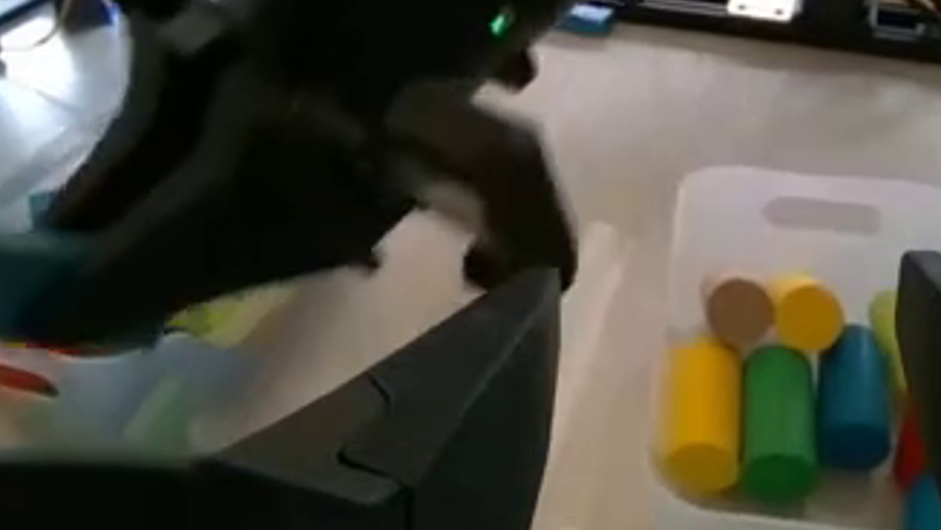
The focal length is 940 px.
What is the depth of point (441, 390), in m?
0.070
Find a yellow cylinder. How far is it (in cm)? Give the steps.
Location: (700, 436)
Opposite edges: (665, 414), (740, 418)
Size in the image = sqrt((740 - 665)^2 + (418 - 414)^2) = 75 px
True size ≈ 3.0 cm
Depth = focal length * true size / size in the image = 940 * 3.0 / 75 = 37.6 cm
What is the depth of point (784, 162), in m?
0.602
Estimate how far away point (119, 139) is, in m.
0.234
